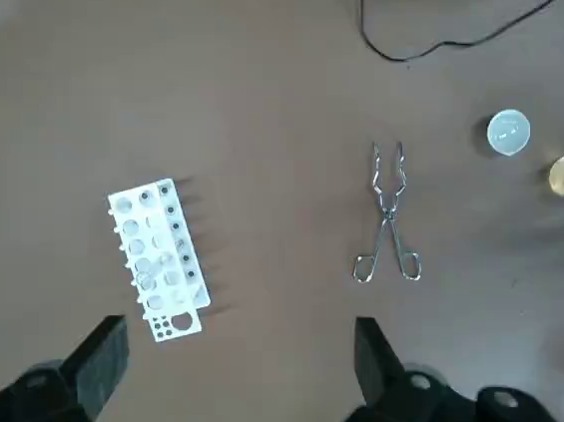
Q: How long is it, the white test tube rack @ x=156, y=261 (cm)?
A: around 22 centimeters
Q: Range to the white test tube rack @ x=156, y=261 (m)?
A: Roughly 0.54 meters from the viewpoint.
